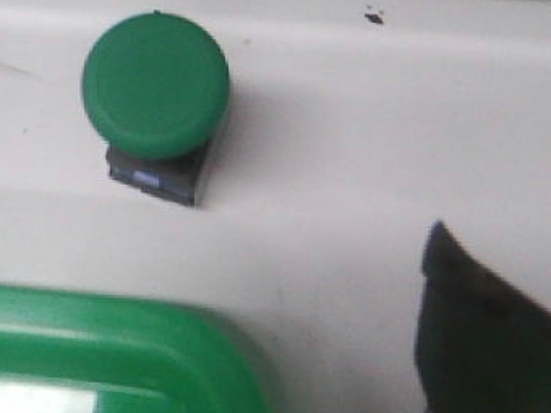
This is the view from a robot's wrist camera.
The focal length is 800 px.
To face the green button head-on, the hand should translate 0.2 inches to the left and 0.1 inches up.
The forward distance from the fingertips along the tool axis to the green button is 3.7 inches.
